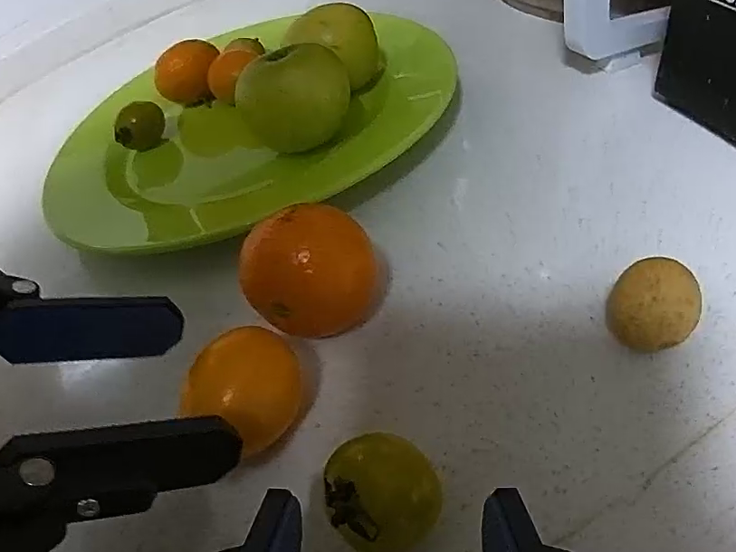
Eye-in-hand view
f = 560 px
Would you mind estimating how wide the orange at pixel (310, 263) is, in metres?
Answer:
~0.041 metres
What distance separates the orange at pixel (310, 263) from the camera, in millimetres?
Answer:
~152 millimetres
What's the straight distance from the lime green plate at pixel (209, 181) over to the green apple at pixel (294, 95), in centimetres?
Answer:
~6.0 centimetres
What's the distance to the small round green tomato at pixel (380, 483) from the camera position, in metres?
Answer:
~0.120 metres
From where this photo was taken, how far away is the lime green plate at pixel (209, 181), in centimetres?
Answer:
~23.6 centimetres
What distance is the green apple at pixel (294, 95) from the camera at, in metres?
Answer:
~0.202 metres
